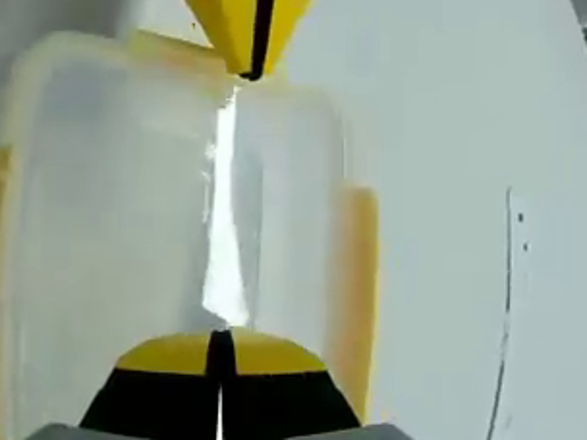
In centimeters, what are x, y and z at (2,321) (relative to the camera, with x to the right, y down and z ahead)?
(-13.4, 5.5, 15.4)

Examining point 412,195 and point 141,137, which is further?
point 412,195

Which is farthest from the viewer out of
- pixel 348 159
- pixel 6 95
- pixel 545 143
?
pixel 545 143

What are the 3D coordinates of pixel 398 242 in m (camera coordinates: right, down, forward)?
(0.077, 0.018, 0.290)

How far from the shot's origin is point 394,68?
0.31 metres

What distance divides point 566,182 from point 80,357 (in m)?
0.62

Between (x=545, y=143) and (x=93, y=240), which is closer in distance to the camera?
(x=93, y=240)

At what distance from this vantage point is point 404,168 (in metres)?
0.30

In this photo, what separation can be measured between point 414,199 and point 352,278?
0.277ft

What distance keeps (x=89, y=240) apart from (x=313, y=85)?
0.562 feet

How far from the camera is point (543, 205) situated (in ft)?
1.45

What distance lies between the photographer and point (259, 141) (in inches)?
9.29

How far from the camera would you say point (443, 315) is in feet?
1.03

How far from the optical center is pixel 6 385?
151 millimetres

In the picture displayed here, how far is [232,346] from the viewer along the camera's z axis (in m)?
0.10

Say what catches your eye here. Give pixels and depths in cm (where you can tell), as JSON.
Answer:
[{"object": "white table", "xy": [466, 70], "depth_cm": 37.3}, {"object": "clear storage box", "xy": [138, 226]}]

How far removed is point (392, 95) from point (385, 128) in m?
0.03

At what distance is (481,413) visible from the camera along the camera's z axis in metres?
0.35
